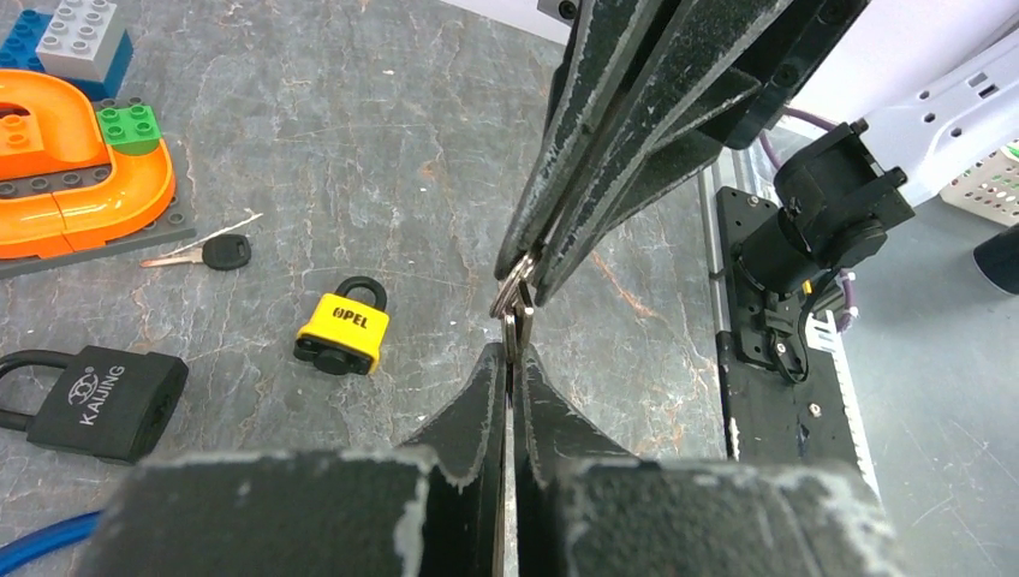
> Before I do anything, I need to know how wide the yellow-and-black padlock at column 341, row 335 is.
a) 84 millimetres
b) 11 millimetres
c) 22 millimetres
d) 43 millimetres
d
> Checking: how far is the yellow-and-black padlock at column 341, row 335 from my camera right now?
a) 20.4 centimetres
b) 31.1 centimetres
b
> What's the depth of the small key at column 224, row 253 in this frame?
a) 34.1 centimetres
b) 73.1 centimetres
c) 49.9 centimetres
a
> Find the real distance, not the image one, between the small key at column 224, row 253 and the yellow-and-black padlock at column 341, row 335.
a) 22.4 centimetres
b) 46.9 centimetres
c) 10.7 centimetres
c
